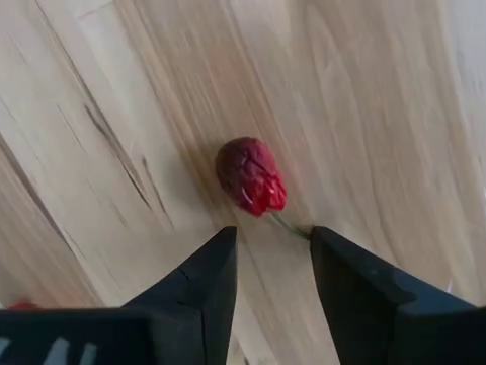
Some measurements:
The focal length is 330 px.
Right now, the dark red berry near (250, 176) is 3 centimeters from the gripper tips.
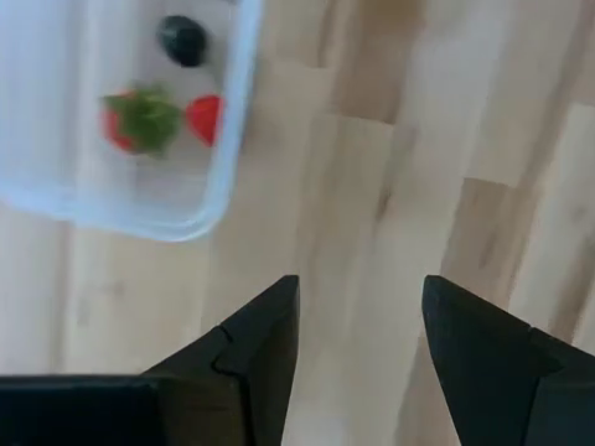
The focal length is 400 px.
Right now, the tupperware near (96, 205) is 20 centimeters from the gripper tips.
